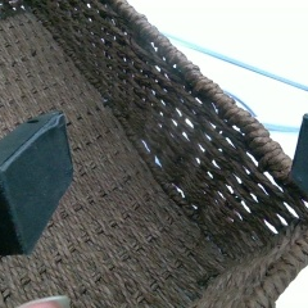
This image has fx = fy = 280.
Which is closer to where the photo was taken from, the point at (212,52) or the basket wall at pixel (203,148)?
basket wall at pixel (203,148)

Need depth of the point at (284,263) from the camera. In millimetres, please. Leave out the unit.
100

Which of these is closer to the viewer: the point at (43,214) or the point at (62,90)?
point at (43,214)

